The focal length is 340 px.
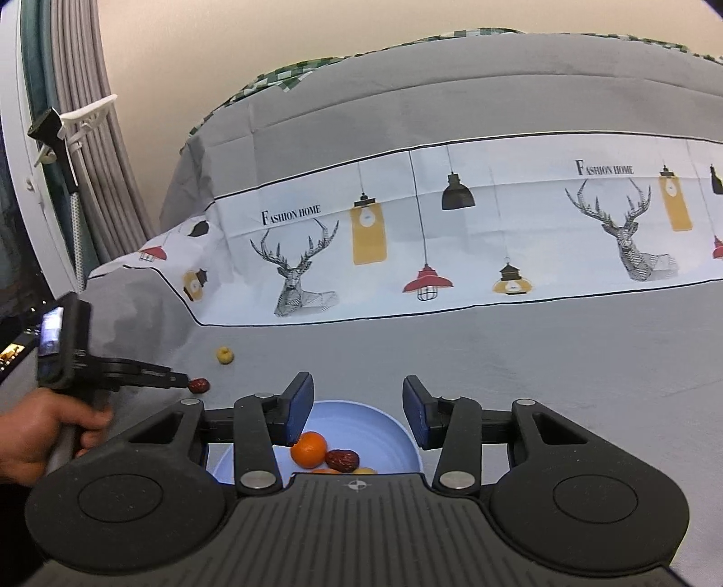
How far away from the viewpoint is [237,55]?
69.5cm

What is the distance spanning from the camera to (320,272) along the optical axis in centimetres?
62.3

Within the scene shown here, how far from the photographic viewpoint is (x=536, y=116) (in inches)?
18.91

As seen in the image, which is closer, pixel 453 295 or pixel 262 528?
pixel 262 528

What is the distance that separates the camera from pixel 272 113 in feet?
2.011

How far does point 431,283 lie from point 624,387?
0.336 meters

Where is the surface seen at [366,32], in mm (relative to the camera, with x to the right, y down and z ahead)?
(17, -651, 619)

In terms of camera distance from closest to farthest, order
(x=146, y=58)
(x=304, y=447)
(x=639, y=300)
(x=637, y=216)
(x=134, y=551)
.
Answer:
(x=134, y=551), (x=304, y=447), (x=639, y=300), (x=637, y=216), (x=146, y=58)

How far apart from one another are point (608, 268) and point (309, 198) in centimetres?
56.0

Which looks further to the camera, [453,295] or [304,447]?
[453,295]

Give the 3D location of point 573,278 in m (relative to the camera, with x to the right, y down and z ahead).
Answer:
(0.336, -0.039, 0.453)

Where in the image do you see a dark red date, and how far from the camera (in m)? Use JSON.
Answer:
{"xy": [342, 459], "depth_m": 0.282}

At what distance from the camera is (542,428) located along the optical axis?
7.8 cm

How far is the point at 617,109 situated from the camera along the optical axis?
423 millimetres

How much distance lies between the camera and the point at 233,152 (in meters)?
0.647

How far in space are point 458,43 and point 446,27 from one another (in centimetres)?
16.4

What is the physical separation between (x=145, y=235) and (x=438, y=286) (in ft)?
3.340

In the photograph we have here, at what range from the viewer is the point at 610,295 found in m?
0.398
